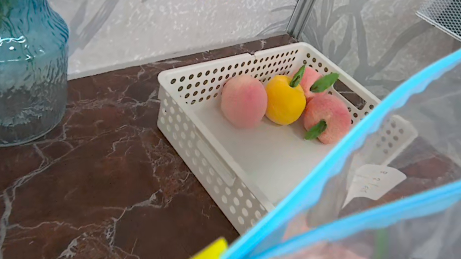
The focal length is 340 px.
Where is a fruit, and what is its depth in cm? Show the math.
Pixel: (244, 93)
Edge pixels: (243, 74), (243, 128)
Size in the image = 128 - 74 = 54 px
Physical size ≈ 7.6 cm
Distance from the camera = focal length * physical size / size in the image = 340 * 7.6 / 54 = 47.9 cm
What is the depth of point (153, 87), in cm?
53.1
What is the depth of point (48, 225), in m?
0.325
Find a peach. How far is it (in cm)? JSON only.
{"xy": [327, 110], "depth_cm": 54.2}
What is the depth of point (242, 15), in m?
0.765
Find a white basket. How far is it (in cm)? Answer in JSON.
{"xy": [257, 161], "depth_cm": 48.2}
